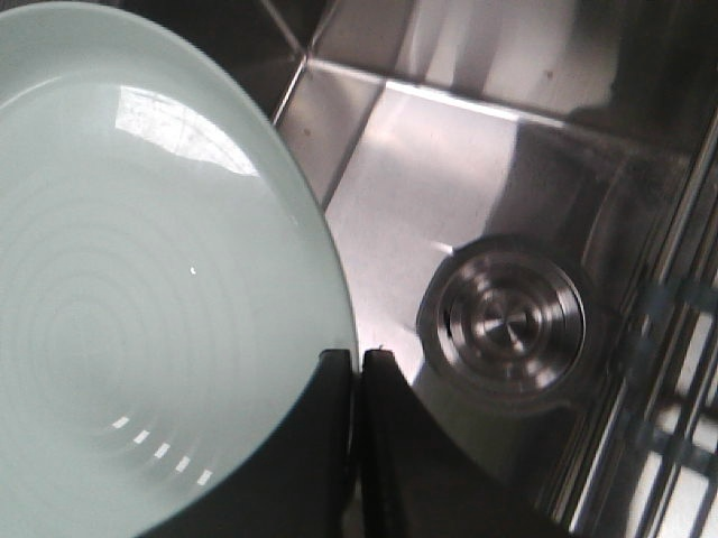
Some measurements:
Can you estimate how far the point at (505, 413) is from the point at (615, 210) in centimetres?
I get 17.2 centimetres.

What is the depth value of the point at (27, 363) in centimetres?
Its depth is about 17.9 centimetres.

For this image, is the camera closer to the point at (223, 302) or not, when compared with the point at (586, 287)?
yes

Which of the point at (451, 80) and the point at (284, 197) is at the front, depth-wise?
The point at (284, 197).

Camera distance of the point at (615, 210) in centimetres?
The point at (615, 210) sits about 42.1 centimetres away.

